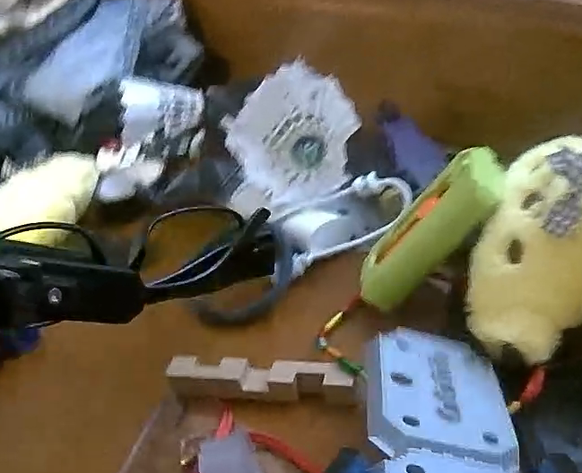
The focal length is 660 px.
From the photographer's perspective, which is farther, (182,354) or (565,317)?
(182,354)

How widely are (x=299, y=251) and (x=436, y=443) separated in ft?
0.588

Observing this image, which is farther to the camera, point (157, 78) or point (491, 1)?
point (157, 78)

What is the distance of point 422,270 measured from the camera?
25.5 centimetres

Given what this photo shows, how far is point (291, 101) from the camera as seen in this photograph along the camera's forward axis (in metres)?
0.324

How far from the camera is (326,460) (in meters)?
0.221

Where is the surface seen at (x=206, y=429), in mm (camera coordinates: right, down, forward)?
(-34, 71, 246)

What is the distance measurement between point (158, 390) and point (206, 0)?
1.119 feet

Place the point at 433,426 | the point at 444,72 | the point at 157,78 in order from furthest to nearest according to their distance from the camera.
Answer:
the point at 157,78
the point at 444,72
the point at 433,426

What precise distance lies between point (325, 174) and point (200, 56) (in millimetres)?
225

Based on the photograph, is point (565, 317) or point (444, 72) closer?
point (565, 317)

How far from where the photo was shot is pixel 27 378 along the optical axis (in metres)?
0.303

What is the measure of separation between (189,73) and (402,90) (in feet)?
0.626

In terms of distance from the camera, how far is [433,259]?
25.3 cm

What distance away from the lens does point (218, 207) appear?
36.6cm

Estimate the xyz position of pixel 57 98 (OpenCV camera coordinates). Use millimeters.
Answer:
(-169, -99, 451)

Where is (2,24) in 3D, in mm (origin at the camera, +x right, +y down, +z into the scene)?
(-201, -143, 407)

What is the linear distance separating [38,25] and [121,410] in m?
0.295

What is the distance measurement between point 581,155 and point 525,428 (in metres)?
0.095

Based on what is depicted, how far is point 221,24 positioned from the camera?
1.650 ft

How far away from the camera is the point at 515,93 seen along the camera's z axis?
1.038 feet

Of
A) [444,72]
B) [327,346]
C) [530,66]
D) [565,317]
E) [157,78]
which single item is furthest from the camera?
[157,78]

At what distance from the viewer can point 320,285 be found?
0.985 feet
